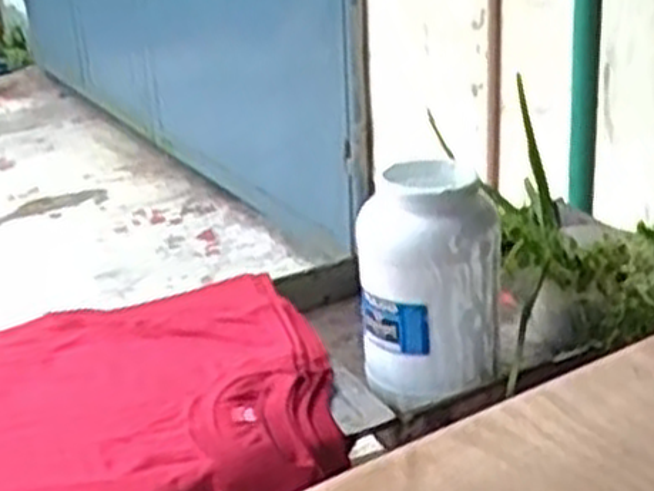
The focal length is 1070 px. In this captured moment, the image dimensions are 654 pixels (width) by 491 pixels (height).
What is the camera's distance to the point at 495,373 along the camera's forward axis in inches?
46.77

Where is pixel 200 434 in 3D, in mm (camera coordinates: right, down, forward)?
(-123, 185, 1048)

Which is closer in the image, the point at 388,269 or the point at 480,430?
the point at 480,430

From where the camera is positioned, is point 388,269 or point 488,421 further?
point 388,269

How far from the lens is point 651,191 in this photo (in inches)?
81.23

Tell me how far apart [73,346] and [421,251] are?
1.414 ft

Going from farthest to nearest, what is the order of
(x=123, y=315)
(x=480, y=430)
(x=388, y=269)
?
(x=123, y=315)
(x=388, y=269)
(x=480, y=430)

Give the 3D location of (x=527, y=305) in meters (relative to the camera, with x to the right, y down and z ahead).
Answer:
(0.231, 0.069, 1.213)

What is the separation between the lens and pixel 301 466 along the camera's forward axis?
1.003m

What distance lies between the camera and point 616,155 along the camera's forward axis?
6.982 ft

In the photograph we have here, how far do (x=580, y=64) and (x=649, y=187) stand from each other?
33.0cm

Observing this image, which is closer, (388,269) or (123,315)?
(388,269)

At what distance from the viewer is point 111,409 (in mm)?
1100

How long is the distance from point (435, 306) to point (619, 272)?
0.258 m

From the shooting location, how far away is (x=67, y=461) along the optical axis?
1023 millimetres

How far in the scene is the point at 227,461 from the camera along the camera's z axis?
1.007 meters

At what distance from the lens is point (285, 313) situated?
126.3 centimetres

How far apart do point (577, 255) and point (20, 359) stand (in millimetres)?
646

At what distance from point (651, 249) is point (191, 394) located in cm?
57.5

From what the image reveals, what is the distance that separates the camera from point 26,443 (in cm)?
107.6

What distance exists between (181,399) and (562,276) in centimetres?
45.0

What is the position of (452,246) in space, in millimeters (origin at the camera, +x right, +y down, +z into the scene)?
(129, 1, 1088)

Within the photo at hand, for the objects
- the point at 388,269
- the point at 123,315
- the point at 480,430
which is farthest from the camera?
the point at 123,315
